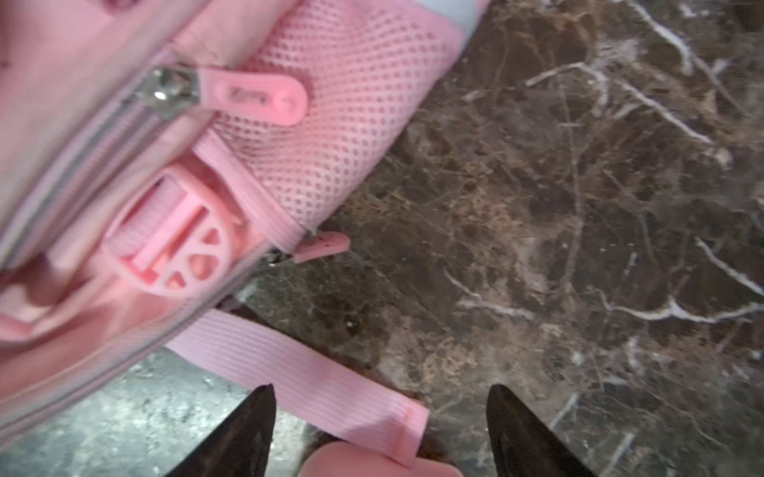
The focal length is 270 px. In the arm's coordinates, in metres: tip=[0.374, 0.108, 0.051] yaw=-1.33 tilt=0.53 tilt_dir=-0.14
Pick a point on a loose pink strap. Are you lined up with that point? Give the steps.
Loose pink strap: pixel (297, 368)
Where the gripper would land: (360, 359)
Error right in the picture ≈ -0.029 m
Error up in the picture ≈ -0.001 m
Picture right, in the arm's axes = (cos(yaw), sin(yaw)) = (cos(-1.33), sin(-1.33)) = (0.238, -0.971)
Picture up, in the arm's axes = (-sin(yaw), cos(yaw)) = (0.971, 0.238)
Move = error right · picture right + error up · picture up = -0.029 · (0.238, -0.971) + (-0.001) · (0.971, 0.238) = (-0.008, 0.028) m
New position = tip + move = (0.374, 0.108) + (-0.008, 0.028) = (0.366, 0.136) m
Length of the move = √((-0.008)² + 0.028²) = 0.029 m
Lined up (within 0.02 m)? 0.029 ≥ 0.02, so no
